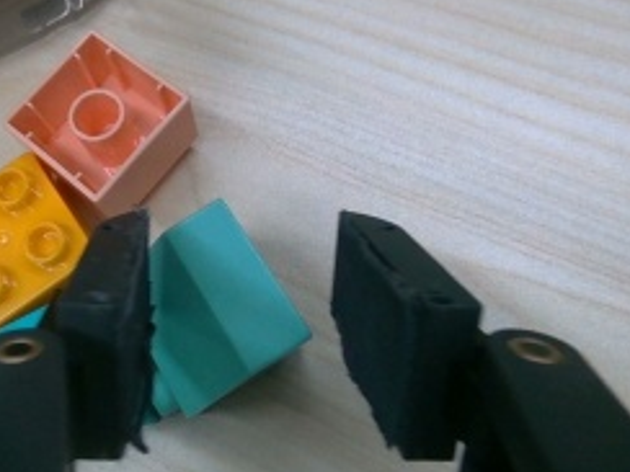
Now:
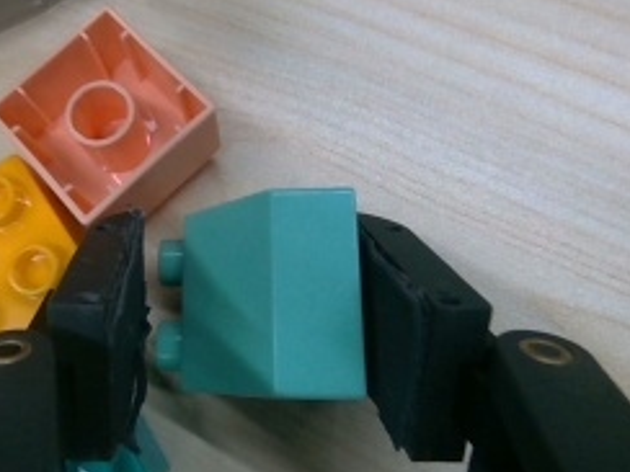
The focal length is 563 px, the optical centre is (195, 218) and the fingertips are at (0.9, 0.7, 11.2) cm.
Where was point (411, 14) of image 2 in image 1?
[351, 32]
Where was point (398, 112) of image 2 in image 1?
[340, 112]
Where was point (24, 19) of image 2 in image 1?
[26, 44]
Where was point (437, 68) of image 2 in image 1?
[372, 75]
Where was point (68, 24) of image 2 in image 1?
[64, 47]
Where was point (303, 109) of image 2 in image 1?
[261, 112]
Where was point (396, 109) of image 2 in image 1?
[338, 110]
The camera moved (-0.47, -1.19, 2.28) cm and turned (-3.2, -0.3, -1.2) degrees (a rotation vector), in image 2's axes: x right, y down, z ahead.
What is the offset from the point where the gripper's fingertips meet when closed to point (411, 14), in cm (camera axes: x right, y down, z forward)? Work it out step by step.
In image 1: (351, 32)
Lens distortion: small
Without the rotation = (351, 32) rotated by (3.2, 0.3, 1.2) degrees = (362, 0)
Disparity in x = 362 − 411 = -49 px
Pixels from centre = 362 − 195 = 167 px
Depth = (focal length × move right − pixels from centre × move ahead) / disparity = (563 × (-0.47) − 167 × 2.28) / (-49) = (-264.61 − 380.76) / (-49) = -645.37 / (-49) = 13.2 cm
Right of the camera = (x − centre x) × depth / focal length = (411 − 195) × 13.2 / 563 = 5.1 cm
Down from the camera = (y − centre y) × depth / focal length = (14 − 218) × 13.2 / 563 = -4.8 cm
From the fingertips = (right, down, depth) − fingertips = (5.1, -4.8, 13.2) − (0.9, 0.7, 11.2) = (4.2, -5.5, 2.0) cm
Between the fingers? no
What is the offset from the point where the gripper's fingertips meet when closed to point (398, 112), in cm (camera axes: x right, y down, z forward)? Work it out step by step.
In image 1: (340, 112)
Lens distortion: small
Without the rotation = (340, 112) rotated by (3.2, 0.3, 1.2) degrees = (347, 82)
Disparity in x = 347 − 398 = -51 px
Pixels from centre = 347 − 195 = 152 px
Depth = (focal length × move right − pixels from centre × move ahead) / disparity = (563 × (-0.47) − 152 × 2.28) / (-51) = (-264.61 − 346.56) / (-51) = -611.17 / (-51) = 12.0 cm
Right of the camera = (x − centre x) × depth / focal length = (398 − 195) × 12.0 / 563 = 4.3 cm
Down from the camera = (y − centre y) × depth / focal length = (112 − 218) × 12.0 / 563 = -2.3 cm
From the fingertips = (right, down, depth) − fingertips = (4.3, -2.3, 12.0) − (0.9, 0.7, 11.2) = (3.4, -3.0, 0.8) cm
Between the fingers? no
